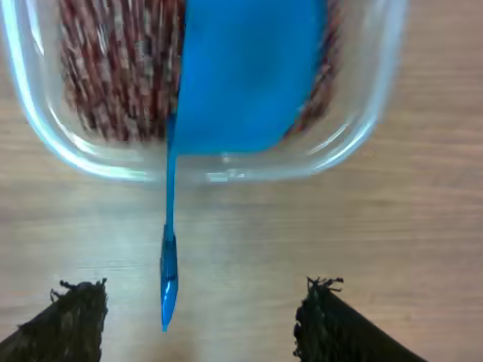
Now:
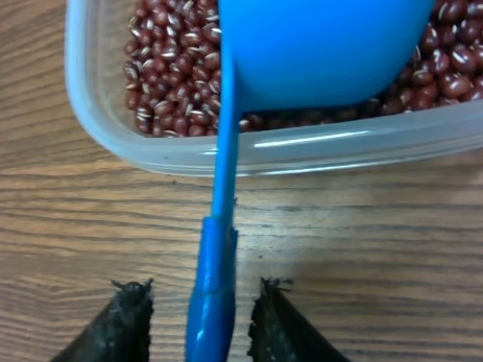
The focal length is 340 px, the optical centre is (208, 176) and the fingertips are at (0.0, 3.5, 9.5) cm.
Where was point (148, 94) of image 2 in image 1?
[87, 99]
